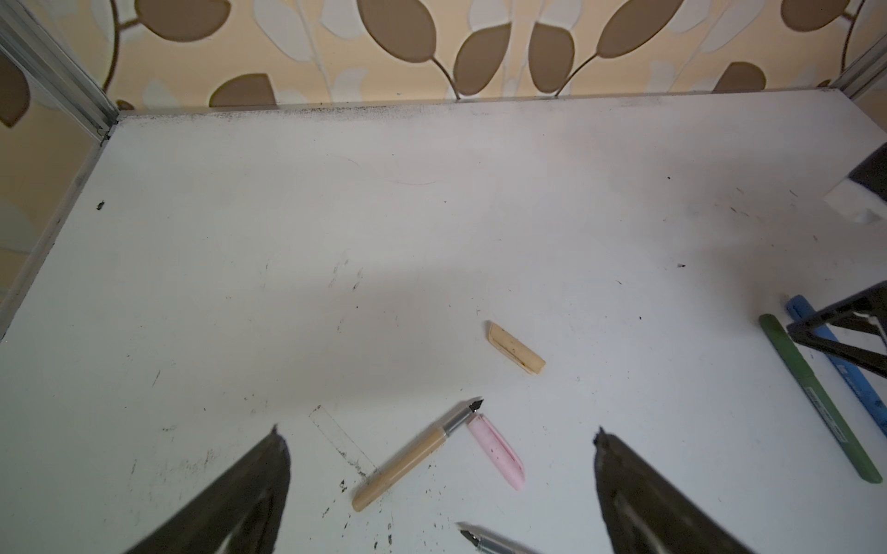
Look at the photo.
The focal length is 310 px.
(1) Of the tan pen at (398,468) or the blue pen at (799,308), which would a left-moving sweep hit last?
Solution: The tan pen.
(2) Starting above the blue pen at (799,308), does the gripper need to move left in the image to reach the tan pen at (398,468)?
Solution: Yes.
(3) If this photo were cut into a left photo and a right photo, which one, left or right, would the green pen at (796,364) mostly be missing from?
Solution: Left.
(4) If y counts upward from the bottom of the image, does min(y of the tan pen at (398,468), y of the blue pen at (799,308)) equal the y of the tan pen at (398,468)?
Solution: Yes.
